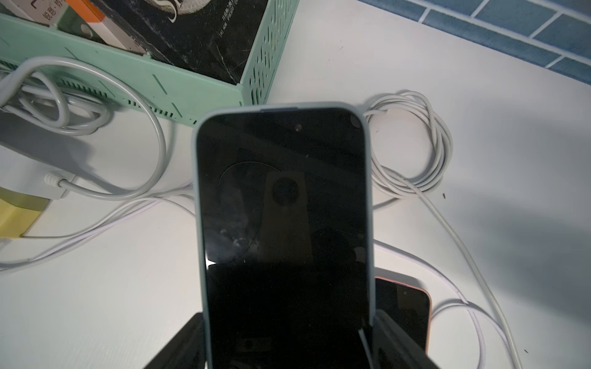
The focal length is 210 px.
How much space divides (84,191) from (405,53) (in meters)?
0.43

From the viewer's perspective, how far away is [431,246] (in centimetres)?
24.4

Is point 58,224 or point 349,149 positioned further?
point 58,224

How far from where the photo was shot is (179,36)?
169 mm

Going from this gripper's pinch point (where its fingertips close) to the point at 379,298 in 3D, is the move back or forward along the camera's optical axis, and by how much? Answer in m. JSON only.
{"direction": "forward", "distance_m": 0.124}

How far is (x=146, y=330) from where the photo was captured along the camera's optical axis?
206 millimetres

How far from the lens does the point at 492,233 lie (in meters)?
0.25

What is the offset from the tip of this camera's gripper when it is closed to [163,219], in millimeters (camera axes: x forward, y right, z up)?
(132, -139, 22)

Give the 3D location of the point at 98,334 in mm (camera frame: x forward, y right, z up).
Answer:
(202, -188, -130)

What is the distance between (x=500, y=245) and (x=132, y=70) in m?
0.43

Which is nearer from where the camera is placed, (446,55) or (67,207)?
(67,207)

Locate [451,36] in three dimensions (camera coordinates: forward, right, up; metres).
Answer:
(0.310, 0.242, 0.220)

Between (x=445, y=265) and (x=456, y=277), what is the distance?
0.66 inches

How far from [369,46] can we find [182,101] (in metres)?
0.27

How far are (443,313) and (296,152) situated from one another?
0.875 ft

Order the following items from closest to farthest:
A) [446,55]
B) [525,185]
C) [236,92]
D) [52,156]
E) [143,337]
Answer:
[236,92] → [143,337] → [52,156] → [525,185] → [446,55]

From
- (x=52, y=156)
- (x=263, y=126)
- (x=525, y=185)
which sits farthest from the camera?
(x=525, y=185)

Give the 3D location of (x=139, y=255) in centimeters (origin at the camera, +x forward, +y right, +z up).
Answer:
(21.9, -16.0, -6.2)

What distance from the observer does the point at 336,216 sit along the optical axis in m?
0.08

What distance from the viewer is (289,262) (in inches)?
3.09

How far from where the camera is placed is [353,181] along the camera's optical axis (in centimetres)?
7.9

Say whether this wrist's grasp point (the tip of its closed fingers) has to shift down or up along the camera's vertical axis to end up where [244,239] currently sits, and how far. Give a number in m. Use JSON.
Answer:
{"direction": "up", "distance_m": 0.034}

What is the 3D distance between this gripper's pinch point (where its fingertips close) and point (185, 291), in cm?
16.8

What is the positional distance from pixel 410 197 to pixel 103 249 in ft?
1.15

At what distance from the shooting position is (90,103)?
214 millimetres

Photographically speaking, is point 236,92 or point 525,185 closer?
point 236,92

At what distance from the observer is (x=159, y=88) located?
0.637ft
